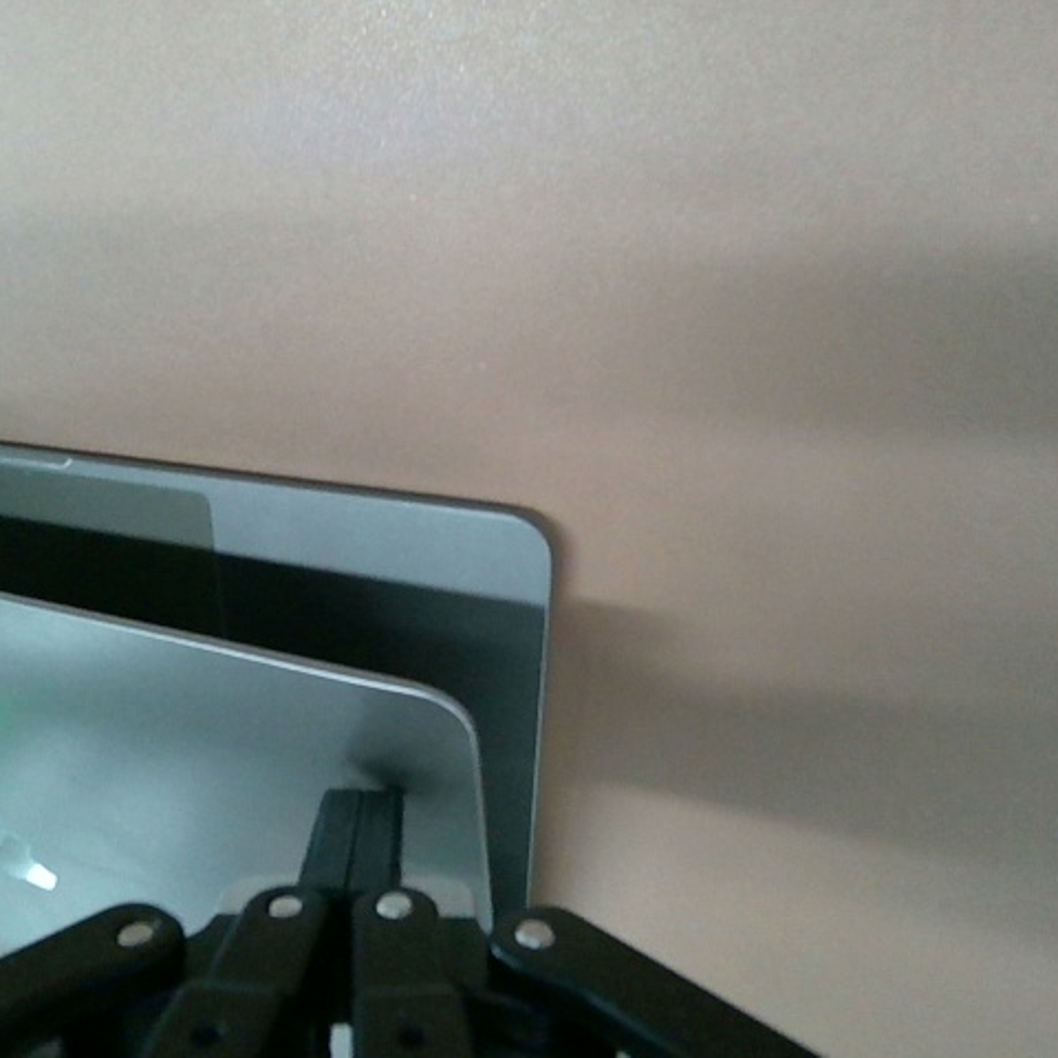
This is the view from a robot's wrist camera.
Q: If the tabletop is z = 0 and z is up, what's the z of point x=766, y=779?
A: 0.0 in
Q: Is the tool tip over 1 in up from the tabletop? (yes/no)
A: Yes
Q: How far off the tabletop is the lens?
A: 6.9 in
